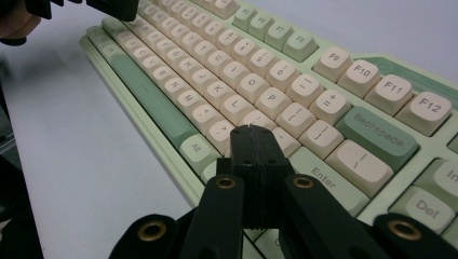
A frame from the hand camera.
**Question:** check: width of the Backspace key < 0.03 m?
**Answer:** Yes.

**Question:** How far away does the Backspace key sit from the point where this was shot?
**Answer:** Roughly 0.119 m.

